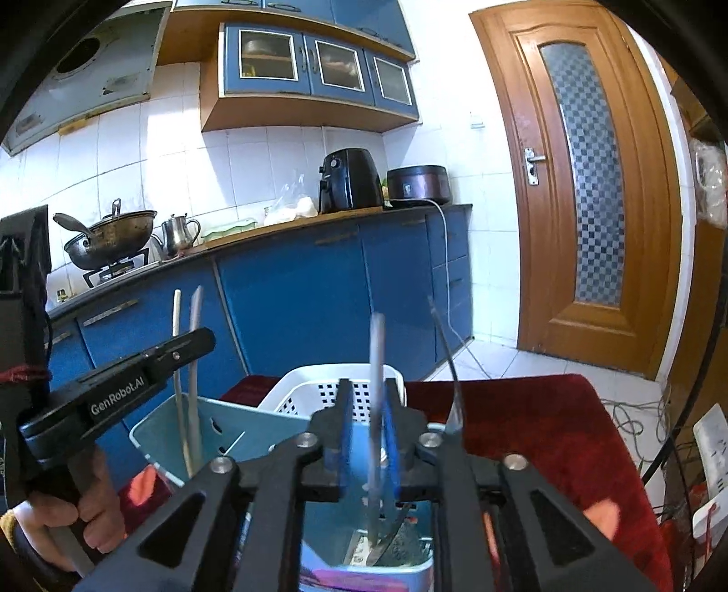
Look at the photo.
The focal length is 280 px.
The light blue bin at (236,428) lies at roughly 0.161 metres from the camera.
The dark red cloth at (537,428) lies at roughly 0.247 metres from the camera.
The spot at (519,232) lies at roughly 1.156 metres from the camera.
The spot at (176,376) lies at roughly 0.167 metres from the camera.
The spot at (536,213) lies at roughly 1.056 metres from the camera.
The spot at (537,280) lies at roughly 1.170 metres from the camera.
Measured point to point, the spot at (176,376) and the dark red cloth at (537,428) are 0.348 metres apart.
